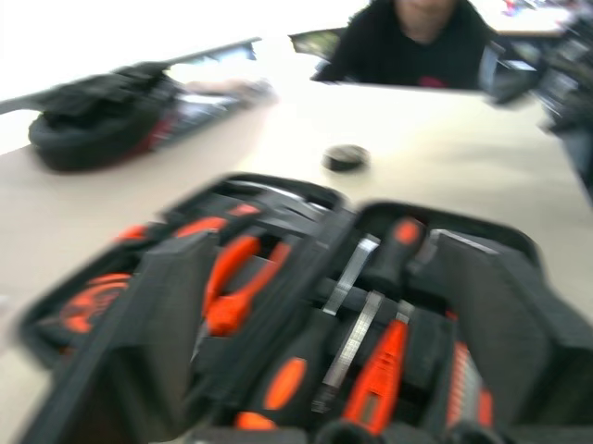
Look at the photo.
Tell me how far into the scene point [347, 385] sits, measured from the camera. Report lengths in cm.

19.4 centimeters.

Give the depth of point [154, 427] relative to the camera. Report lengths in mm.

72 millimeters.

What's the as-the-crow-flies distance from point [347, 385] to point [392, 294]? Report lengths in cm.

7.3 centimeters.

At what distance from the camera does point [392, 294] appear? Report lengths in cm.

24.4 centimeters.

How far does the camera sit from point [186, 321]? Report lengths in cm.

8.1 centimeters.

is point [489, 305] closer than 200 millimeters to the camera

Yes.

